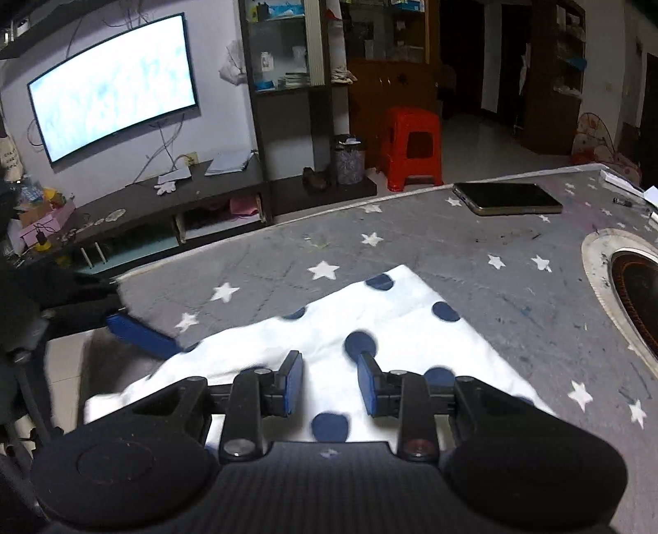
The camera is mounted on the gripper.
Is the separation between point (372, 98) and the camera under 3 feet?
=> no
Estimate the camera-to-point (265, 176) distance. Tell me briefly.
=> Looks like 4.7 feet.
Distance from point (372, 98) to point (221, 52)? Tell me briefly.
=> The distance is about 3.3 feet.
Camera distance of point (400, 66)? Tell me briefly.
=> I'd estimate 5.4 feet.
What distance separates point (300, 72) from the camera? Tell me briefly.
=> 4.2 feet, roughly.
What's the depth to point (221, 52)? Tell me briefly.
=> I'd say 4.2 feet.
